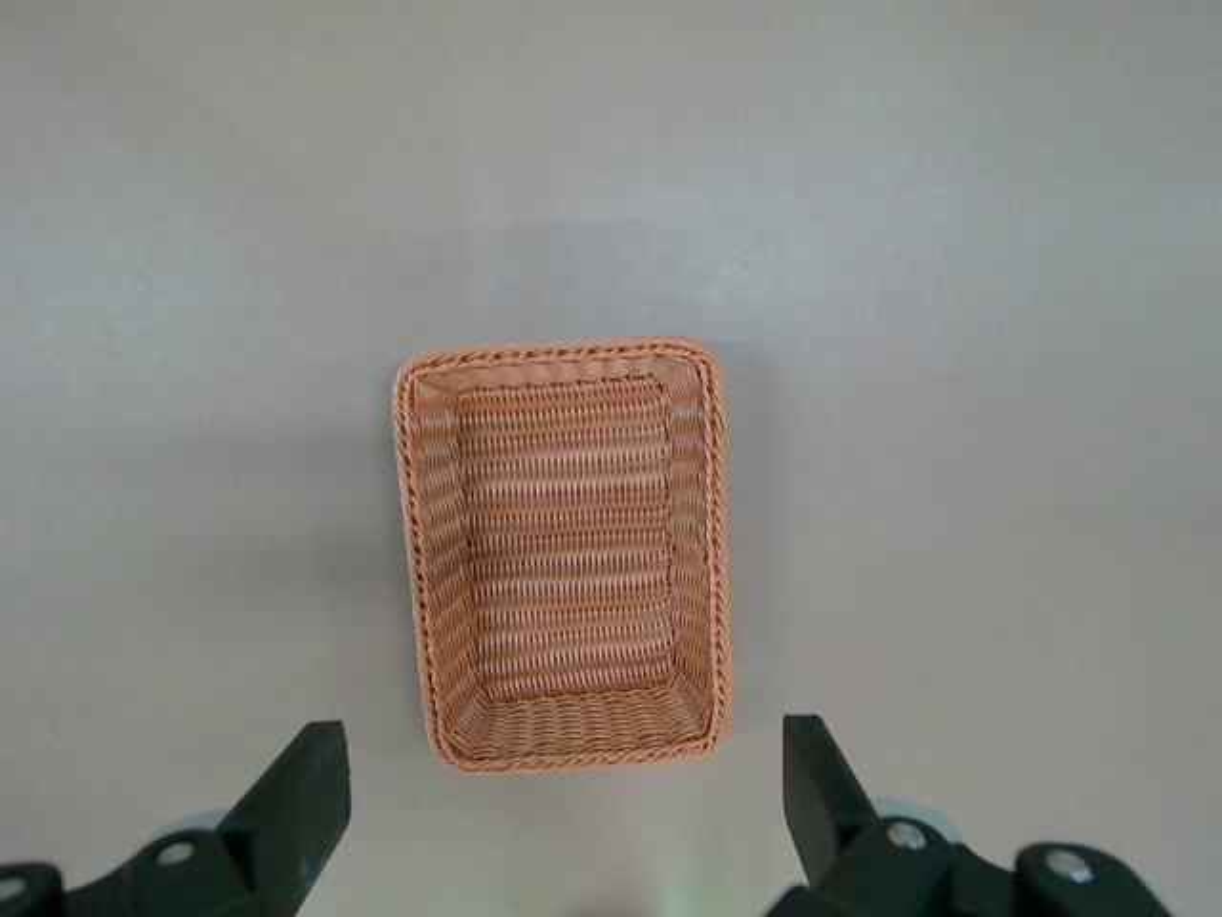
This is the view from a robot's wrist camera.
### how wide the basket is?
9.6 in or so.

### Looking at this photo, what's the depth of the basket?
Roughly 24.6 in.

